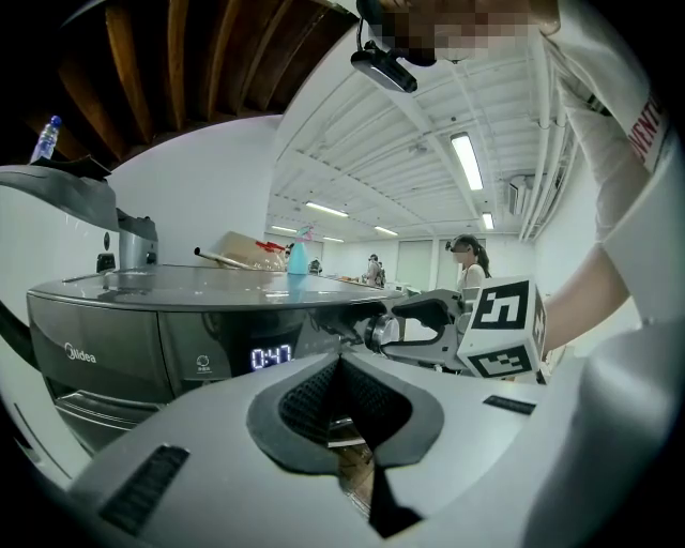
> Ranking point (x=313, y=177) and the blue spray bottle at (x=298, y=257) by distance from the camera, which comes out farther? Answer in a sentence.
Seen from the camera, of point (x=313, y=177) and the blue spray bottle at (x=298, y=257) the further one is point (x=313, y=177).
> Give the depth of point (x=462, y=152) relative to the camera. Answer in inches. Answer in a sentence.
The depth of point (x=462, y=152) is 48.1 inches.
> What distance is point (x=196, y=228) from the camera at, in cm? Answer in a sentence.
Relative to the camera, point (x=196, y=228) sits at a depth of 106.8 centimeters.
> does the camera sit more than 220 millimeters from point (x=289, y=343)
no
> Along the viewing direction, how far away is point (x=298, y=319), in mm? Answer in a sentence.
The depth of point (x=298, y=319) is 162 millimeters.
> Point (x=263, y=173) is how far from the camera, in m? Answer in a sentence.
From the viewpoint of this photo, point (x=263, y=173) is 1.463 meters away.
